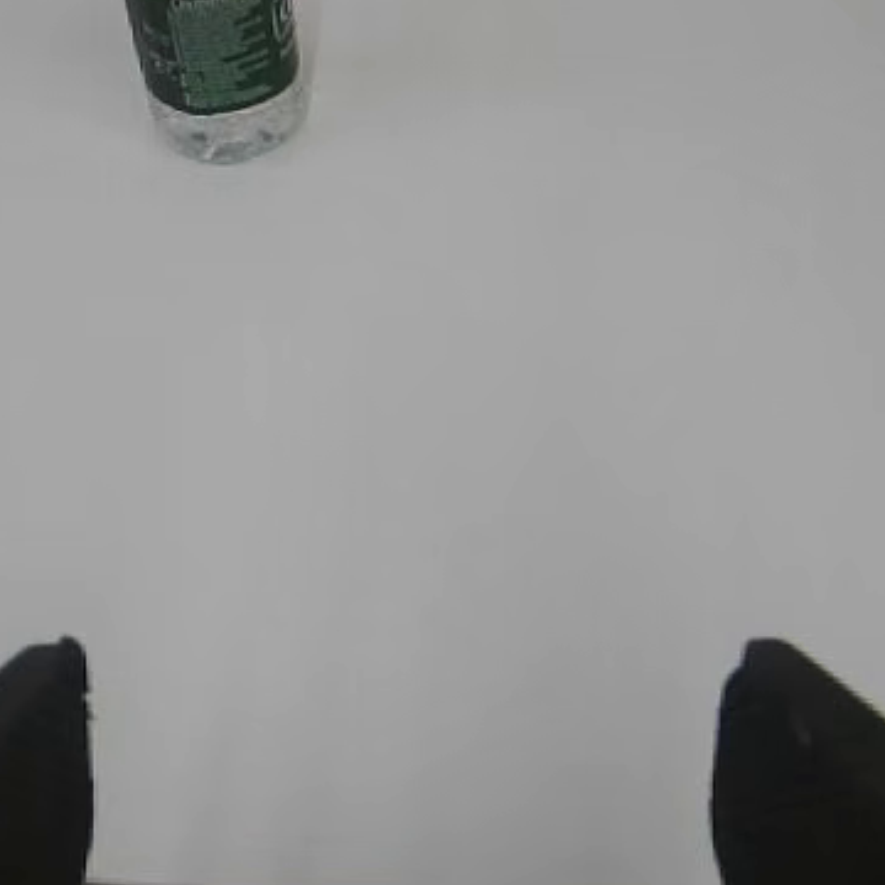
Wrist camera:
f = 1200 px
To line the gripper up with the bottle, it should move 5.8 centimetres left and 2.5 centimetres up.
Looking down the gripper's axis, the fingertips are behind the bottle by 33.5 centimetres.
